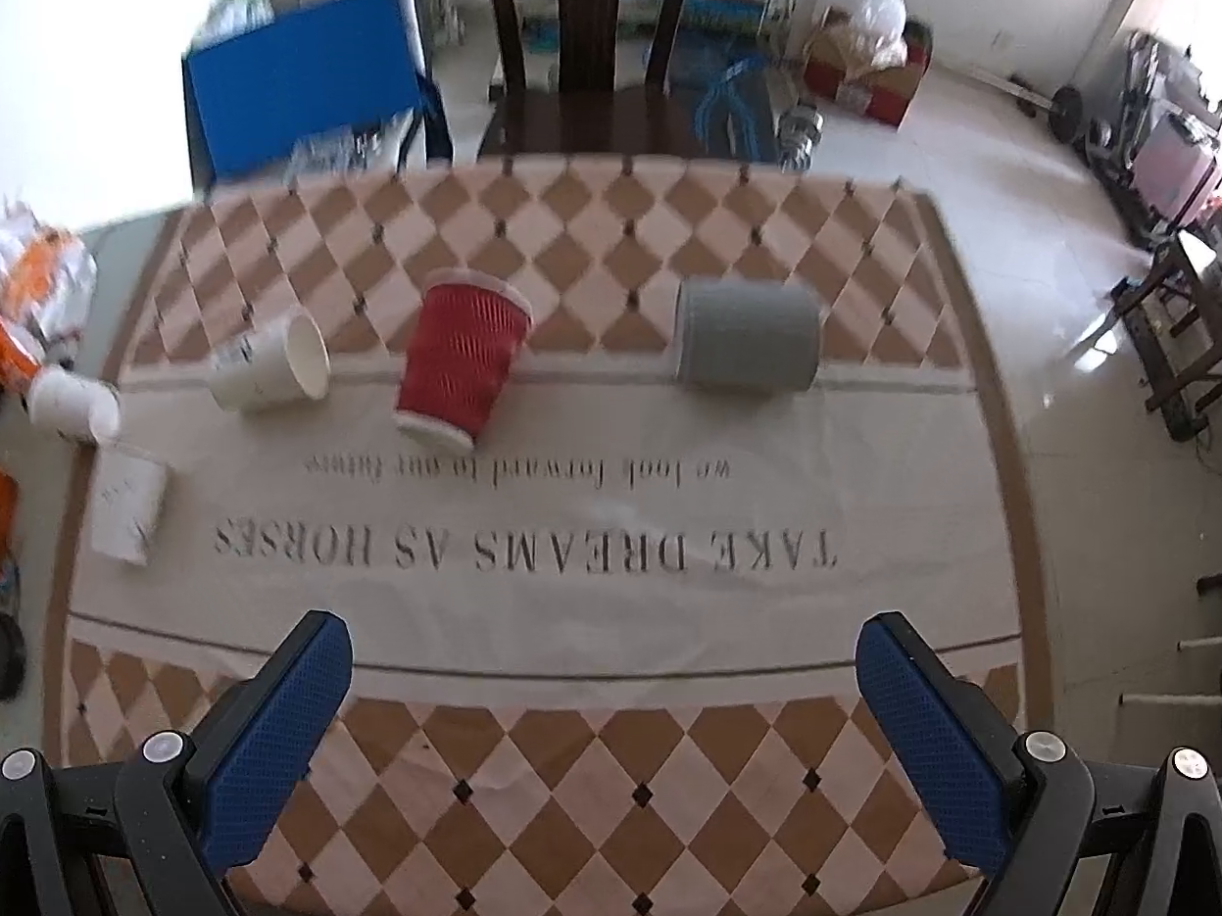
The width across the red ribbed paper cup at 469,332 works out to 7.3 cm.
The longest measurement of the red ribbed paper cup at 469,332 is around 12.3 cm.
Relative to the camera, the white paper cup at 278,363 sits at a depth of 40.0 cm.
